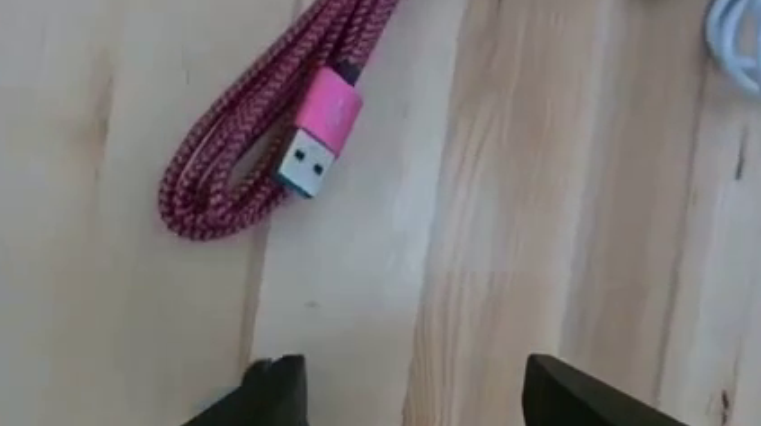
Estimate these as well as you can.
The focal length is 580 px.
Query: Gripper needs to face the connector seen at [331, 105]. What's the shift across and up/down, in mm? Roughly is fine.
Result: Left by 17 millimeters, up by 47 millimeters
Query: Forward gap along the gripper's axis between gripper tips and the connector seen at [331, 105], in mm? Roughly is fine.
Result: 45 millimeters
